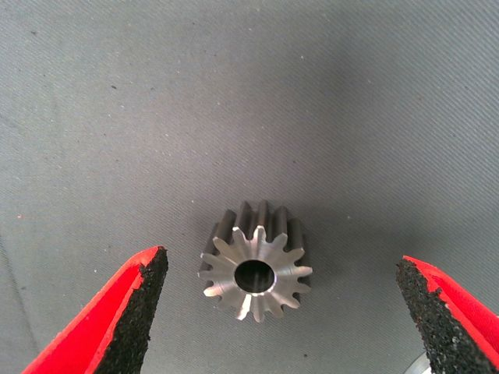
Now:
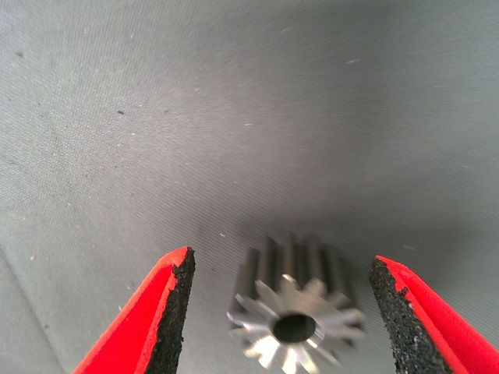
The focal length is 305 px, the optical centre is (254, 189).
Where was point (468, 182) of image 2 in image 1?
[396, 163]
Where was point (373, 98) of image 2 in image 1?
[318, 88]
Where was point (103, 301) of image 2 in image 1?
[80, 263]
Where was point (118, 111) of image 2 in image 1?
[112, 86]
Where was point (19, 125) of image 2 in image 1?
[24, 93]
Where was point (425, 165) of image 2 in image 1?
[361, 146]
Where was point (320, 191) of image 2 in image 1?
[276, 164]
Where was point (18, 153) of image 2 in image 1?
[19, 118]
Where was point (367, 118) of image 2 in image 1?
[314, 104]
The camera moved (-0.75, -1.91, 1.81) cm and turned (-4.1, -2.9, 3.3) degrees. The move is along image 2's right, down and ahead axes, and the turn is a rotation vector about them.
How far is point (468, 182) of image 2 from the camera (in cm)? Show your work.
In image 1: (396, 163)
Lens distortion: small
Corrected for the turn = (396, 163) rotated by (4.1, 2.9, -3.3) degrees = (414, 131)
Parallax in x = 414 − 468 = -54 px
Pixels from centre = 414 − 254 = 160 px
Depth = (focal length × move right − pixels from centre × move ahead) ÷ parallax = (305 × (-0.75) − 160 × 1.81) ÷ (-54) = (-228.75 − 289.6) ÷ (-54) = -518.35 ÷ (-54) = 9.6 cm
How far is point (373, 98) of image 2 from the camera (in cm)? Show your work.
In image 1: (318, 88)
Lens distortion: small
Corrected for the turn = (318, 88) rotated by (4.1, 2.9, -3.3) degrees = (329, 58)
Parallax in x = 329 − 373 = -44 px
Pixels from centre = 329 − 254 = 75 px
Depth = (focal length × move right − pixels from centre × move ahead) ÷ parallax = (305 × (-0.75) − 75 × 1.81) ÷ (-44) = (-228.75 − 135.75) ÷ (-44) = -364.5 ÷ (-44) = 8.3 cm
